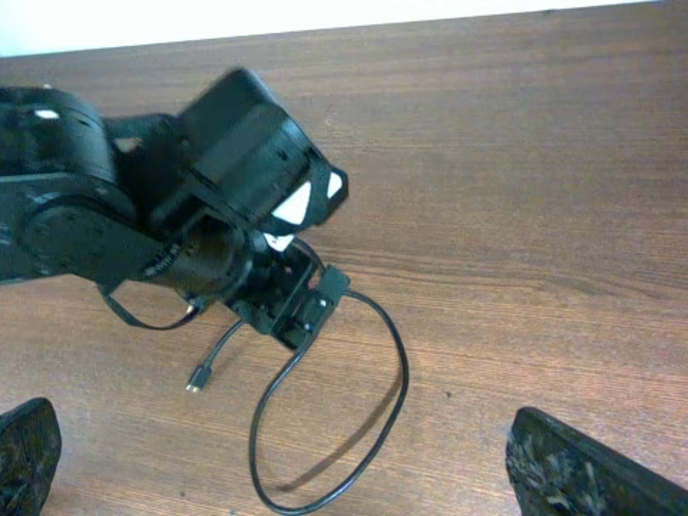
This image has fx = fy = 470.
how much do we shift the wrist sideways to center the fingers on the small plug at pixel [202, 371]
Options: right: 8 cm | left: 8 cm
left: 8 cm
Tell me how much farther the gripper must advance to line up with the small plug at pixel [202, 371].
Options: 29 cm | 15 cm
29 cm
